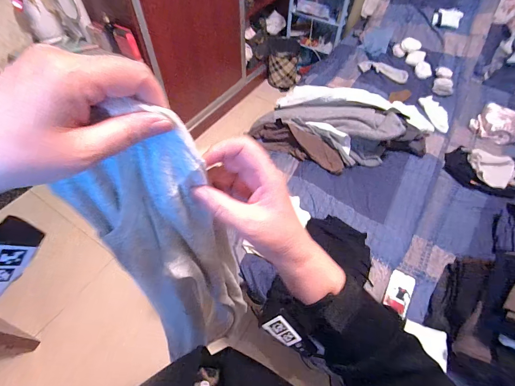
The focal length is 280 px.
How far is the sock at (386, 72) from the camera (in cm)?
144.7
